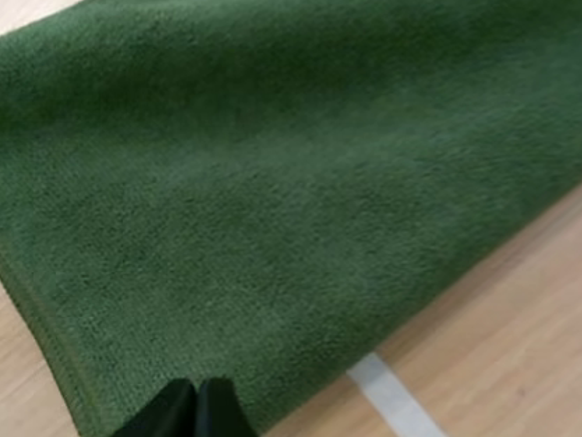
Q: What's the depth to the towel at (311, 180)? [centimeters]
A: around 19.3 cm
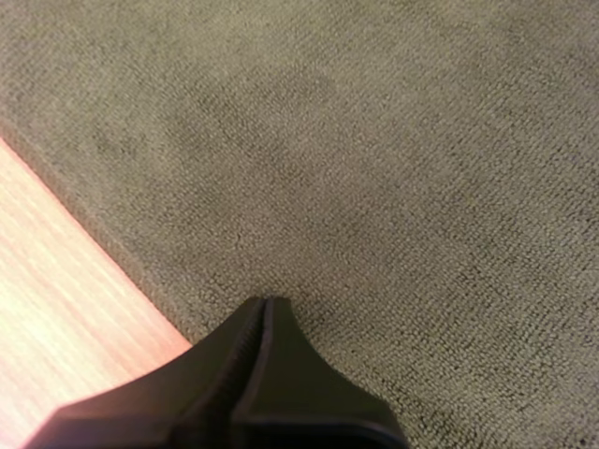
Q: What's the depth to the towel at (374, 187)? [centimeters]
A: around 16.7 cm
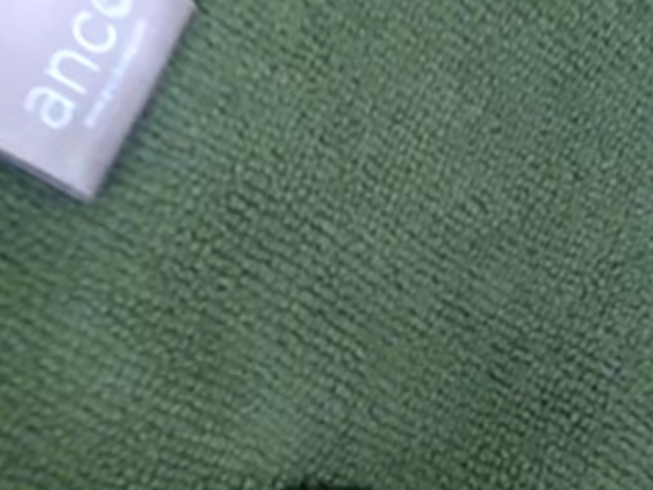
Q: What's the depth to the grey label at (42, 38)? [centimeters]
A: around 10.8 cm
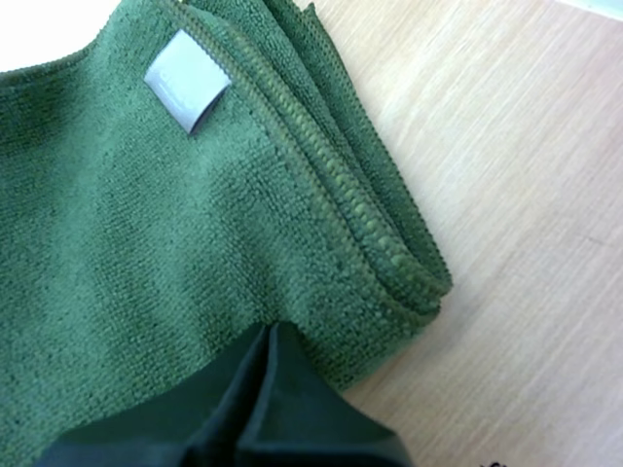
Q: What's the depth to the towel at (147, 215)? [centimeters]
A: around 13.5 cm
